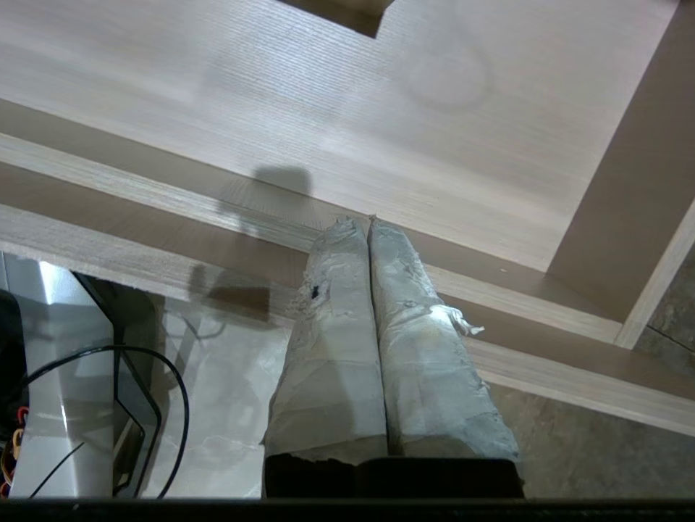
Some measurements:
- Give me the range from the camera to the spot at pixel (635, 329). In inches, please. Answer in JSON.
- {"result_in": 16}
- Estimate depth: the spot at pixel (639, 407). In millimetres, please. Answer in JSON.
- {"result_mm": 311}
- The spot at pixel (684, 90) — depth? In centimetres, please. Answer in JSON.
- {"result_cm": 39}
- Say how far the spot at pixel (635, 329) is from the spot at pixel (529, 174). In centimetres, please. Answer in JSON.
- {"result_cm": 17}
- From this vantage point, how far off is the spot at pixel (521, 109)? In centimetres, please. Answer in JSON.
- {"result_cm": 43}
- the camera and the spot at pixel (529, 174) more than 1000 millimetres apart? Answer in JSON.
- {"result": false}
